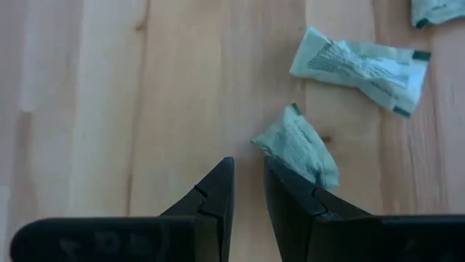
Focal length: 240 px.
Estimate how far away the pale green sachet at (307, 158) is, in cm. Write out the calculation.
Real size ≈ 3.8 cm
Opposite edges: (273, 123), (334, 186)
Size in the image = √((334 - 273)² + (186 - 123)²) = 88 px
Depth = focal length × real size / size in the image = 240 × 3.8 / 88 = 10.4 cm
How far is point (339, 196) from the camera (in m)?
0.109
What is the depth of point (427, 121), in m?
0.104
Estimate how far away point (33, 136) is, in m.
0.147
